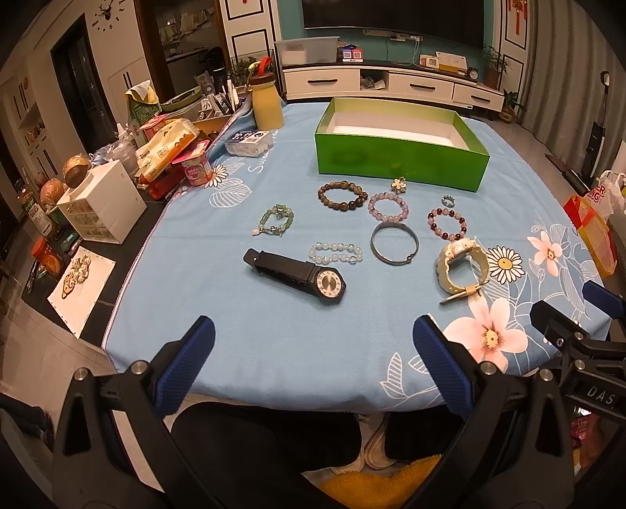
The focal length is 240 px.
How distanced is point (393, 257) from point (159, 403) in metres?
0.256

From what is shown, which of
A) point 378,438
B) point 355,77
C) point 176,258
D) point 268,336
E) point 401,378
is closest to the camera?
point 401,378

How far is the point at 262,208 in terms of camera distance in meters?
0.334

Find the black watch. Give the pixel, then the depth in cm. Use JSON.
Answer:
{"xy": [299, 276], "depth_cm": 22.6}

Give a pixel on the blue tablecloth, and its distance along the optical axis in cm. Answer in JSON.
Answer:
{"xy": [196, 298], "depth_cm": 25.0}

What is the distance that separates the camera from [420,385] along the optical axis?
6.83 inches

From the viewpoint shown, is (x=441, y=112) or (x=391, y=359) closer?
(x=391, y=359)

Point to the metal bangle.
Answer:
(394, 243)

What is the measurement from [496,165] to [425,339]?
496 mm

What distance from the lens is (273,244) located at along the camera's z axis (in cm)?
29.0

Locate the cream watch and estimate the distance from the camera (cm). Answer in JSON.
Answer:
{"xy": [462, 266], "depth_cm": 24.6}

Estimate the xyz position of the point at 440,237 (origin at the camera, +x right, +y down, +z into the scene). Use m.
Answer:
(0.162, -0.013, 0.275)

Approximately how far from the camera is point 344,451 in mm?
314

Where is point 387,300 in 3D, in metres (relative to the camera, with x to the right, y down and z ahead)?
(0.075, 0.053, 0.231)

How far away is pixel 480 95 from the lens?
1.426 meters

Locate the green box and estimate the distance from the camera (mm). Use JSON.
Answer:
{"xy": [399, 165], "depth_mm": 329}

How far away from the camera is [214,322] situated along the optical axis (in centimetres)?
23.0

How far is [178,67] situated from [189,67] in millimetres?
330

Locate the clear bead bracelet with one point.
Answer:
[335, 253]

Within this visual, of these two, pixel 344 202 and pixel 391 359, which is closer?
pixel 391 359

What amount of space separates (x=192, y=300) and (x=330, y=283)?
0.160 metres

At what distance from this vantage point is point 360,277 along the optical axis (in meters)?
0.252

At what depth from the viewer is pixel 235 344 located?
21.4 cm
